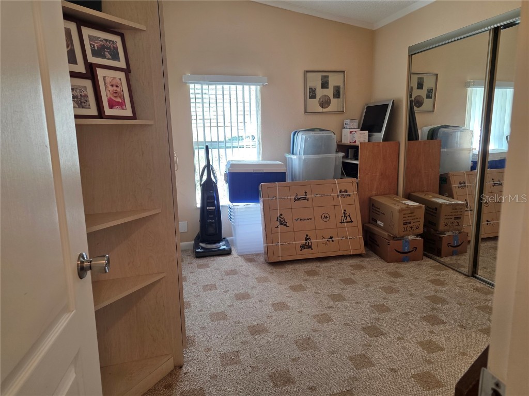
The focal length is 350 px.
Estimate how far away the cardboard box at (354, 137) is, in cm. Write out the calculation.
Opposite edges: (341, 136), (368, 136)
Physical span ≈ 28.3 cm
Span in pixels = 368 - 341 = 27 px
Depth = focal length × physical span / span in pixels = 350 × 28.3 / 27 = 366.9 cm
